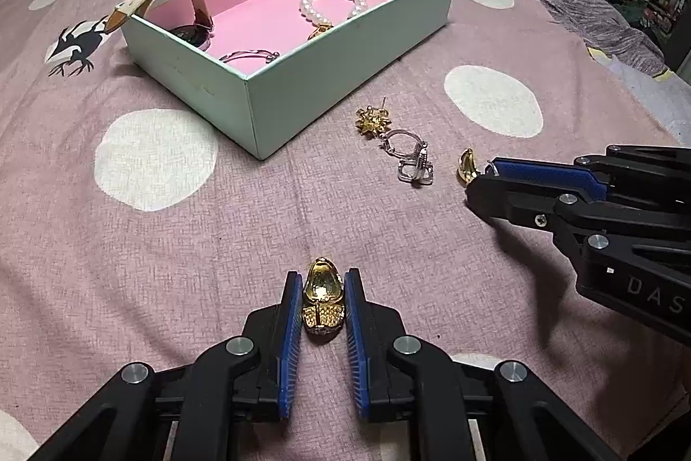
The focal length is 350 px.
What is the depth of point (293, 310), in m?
0.098
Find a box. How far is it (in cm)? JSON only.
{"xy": [325, 94], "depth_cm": 17.1}
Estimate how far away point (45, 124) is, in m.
0.162
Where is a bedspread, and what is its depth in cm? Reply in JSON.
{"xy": [42, 252], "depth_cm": 11.6}
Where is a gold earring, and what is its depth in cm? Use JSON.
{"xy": [322, 300], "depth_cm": 11.8}
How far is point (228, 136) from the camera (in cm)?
17.0
